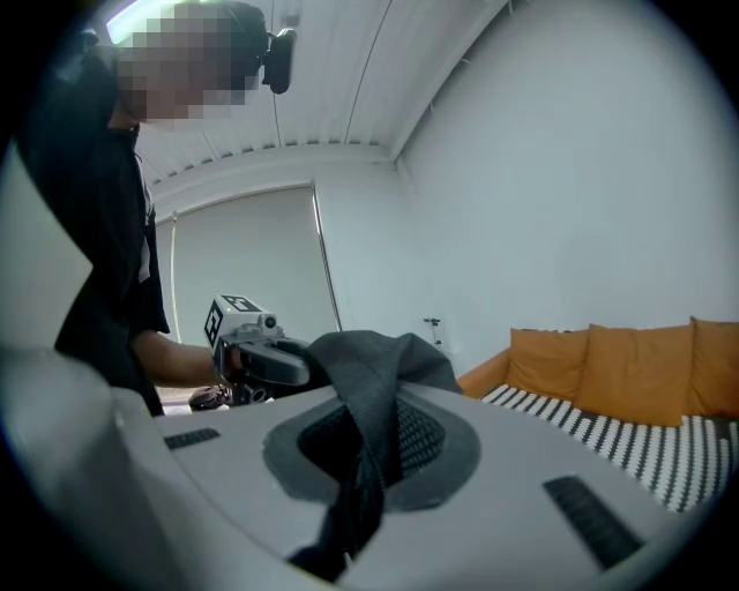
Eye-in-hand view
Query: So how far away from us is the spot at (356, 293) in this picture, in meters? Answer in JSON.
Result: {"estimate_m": 1.53}
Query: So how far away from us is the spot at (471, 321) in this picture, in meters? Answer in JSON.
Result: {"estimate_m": 1.30}
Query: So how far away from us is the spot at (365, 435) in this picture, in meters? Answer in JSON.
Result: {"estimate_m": 0.07}
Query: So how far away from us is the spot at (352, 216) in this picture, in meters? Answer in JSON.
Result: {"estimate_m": 1.59}
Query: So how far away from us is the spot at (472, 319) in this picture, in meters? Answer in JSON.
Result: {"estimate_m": 1.29}
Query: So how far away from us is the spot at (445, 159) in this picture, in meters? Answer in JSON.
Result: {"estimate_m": 1.21}
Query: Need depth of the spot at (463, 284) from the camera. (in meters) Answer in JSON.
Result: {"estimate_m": 1.33}
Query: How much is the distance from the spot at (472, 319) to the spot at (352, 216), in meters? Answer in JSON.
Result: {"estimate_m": 1.41}
